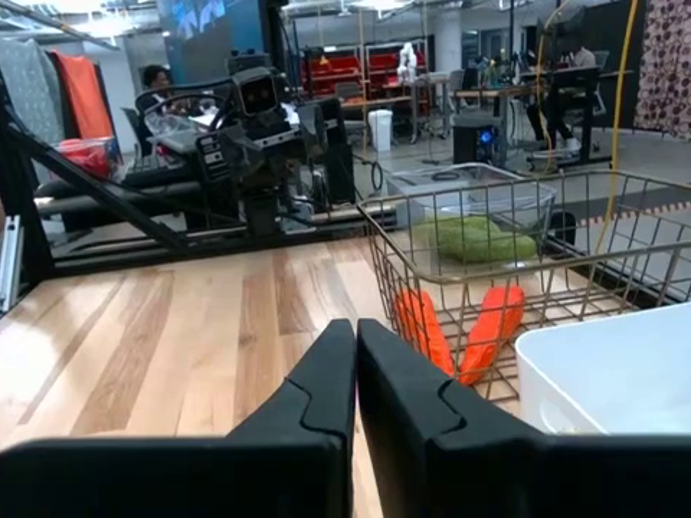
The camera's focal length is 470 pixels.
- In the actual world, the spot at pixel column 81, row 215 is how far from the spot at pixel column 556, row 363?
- Around 3.3 ft
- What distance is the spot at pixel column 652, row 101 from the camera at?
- Around 16.4 ft
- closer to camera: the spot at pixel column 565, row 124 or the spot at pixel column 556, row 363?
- The spot at pixel column 556, row 363
